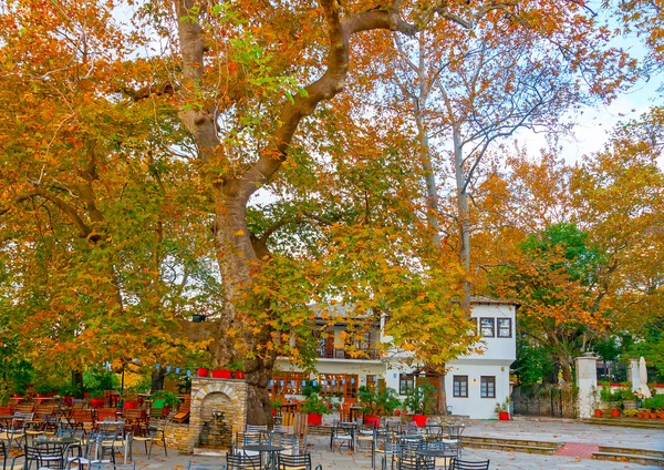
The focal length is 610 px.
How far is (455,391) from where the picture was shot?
1339 inches

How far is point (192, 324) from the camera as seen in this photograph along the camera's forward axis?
51.2ft

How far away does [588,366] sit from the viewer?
30.4 m

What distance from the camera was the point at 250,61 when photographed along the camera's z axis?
931 cm

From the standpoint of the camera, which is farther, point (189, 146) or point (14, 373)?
point (14, 373)

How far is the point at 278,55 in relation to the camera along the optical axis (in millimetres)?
14367

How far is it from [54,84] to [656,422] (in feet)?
87.9

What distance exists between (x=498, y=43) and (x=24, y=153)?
15.1m

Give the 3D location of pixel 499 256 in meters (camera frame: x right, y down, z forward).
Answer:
(9.05, 1.16, 32.75)

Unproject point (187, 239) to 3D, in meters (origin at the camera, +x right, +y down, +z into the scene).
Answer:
(-3.96, 0.14, 16.62)

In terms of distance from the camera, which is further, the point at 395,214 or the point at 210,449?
the point at 395,214

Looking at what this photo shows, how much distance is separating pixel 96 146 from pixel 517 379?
30572 millimetres

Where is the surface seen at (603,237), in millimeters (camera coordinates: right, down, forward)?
(12952, 132, 28922)

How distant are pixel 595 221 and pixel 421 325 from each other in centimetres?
2651

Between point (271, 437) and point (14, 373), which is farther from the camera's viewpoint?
point (14, 373)

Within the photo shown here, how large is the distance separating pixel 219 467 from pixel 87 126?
8.16 m

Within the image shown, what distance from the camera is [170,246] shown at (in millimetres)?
15766

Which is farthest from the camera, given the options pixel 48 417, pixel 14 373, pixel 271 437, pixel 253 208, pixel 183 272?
pixel 183 272

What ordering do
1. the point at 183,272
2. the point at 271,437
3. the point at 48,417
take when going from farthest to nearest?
the point at 183,272 → the point at 48,417 → the point at 271,437

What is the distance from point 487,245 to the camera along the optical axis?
108 ft

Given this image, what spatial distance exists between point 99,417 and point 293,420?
4.84 meters

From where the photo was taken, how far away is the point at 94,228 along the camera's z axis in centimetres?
1520

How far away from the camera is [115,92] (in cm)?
1664
